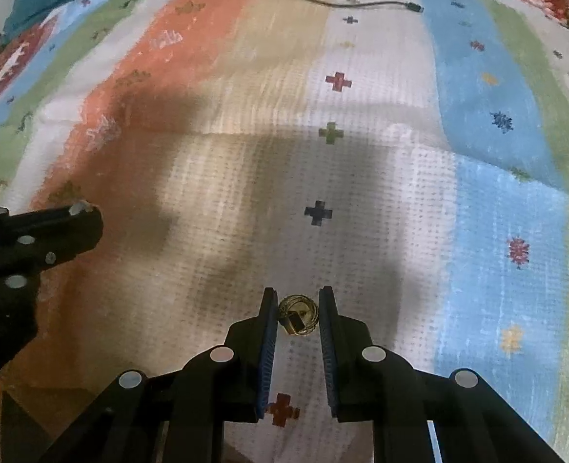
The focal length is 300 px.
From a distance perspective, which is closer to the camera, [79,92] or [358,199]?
[358,199]

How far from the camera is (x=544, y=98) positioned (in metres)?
0.203

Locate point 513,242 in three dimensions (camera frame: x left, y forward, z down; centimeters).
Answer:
(-14.8, 15.4, 0.8)

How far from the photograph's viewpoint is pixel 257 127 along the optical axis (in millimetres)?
198

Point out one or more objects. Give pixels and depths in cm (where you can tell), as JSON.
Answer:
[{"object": "black cable", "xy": [329, 4]}, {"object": "small pendant", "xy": [298, 316], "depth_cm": 11.7}]

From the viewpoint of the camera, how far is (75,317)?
6.16 inches

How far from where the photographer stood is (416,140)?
177 mm

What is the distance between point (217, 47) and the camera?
0.238 metres

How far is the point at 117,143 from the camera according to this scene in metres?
0.206

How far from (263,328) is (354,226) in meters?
0.095

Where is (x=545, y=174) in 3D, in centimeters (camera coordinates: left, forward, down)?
(-20.6, 16.8, -4.5)

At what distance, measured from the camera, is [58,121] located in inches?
8.62

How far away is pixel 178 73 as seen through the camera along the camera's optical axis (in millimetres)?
228

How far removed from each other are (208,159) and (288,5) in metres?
0.215

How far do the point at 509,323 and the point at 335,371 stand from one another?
14.0 cm

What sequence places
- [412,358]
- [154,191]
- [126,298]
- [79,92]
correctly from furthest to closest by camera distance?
1. [79,92]
2. [154,191]
3. [126,298]
4. [412,358]

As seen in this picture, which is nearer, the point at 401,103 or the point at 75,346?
the point at 75,346

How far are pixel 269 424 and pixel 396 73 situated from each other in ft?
0.867
